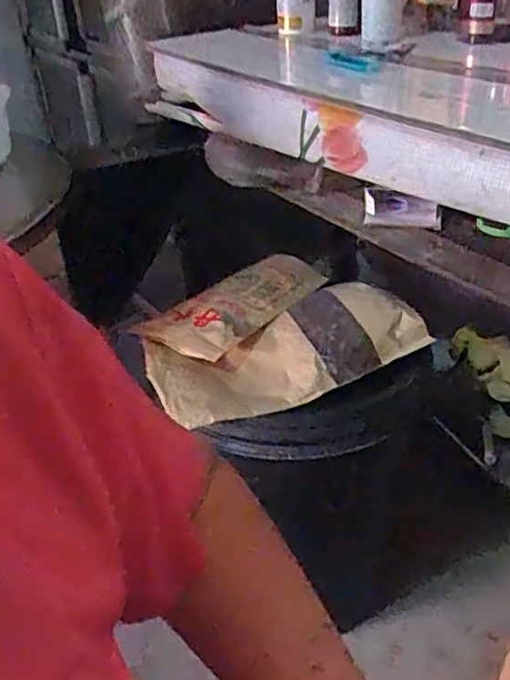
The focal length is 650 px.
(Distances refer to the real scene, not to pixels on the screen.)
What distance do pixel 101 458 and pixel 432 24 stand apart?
0.78 metres

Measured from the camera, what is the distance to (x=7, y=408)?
0.21 m

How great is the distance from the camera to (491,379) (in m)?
0.86

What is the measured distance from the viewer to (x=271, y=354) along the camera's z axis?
2.590ft

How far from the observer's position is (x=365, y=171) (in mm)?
578

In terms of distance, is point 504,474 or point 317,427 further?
point 504,474

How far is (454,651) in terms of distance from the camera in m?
0.88

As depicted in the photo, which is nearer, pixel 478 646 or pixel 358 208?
pixel 358 208

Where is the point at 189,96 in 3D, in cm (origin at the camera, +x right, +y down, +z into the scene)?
(-8.0, -29.8, 79.4)

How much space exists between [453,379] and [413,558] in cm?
24.6

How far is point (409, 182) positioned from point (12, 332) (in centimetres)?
41.7

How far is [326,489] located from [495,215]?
1.543ft

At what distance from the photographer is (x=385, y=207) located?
0.71 metres

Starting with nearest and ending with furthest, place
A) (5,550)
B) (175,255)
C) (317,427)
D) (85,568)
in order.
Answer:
(5,550) < (85,568) < (317,427) < (175,255)

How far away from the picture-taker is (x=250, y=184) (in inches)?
32.46

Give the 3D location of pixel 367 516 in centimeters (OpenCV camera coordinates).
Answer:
(14.7, 23.1, 84.0)

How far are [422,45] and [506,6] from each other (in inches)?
3.95

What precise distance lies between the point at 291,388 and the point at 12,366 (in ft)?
1.76

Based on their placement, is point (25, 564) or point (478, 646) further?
point (478, 646)

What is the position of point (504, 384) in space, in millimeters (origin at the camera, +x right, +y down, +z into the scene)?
(332, 59, 850)

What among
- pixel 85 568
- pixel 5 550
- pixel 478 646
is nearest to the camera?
pixel 5 550

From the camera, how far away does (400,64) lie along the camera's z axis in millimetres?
640

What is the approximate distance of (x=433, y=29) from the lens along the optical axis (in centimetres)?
82.0
